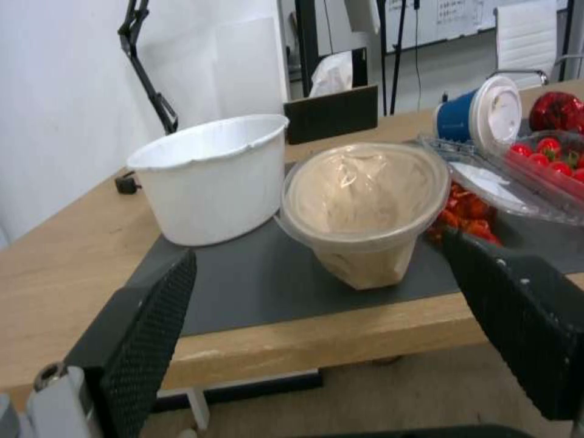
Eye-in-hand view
The z-distance from the camera to point (564, 38) is 249 cm.
From the lens, point (462, 331) is about 22 cm away.
From the viewpoint of this photo, point (131, 410) is 8 cm away.
The camera's distance to point (542, 391) comes out to 7 cm.
Point (187, 405) and point (470, 247) differ in depth, and the closer of them is point (470, 247).
In this image, the depth of point (291, 201) is roughly 26 cm.
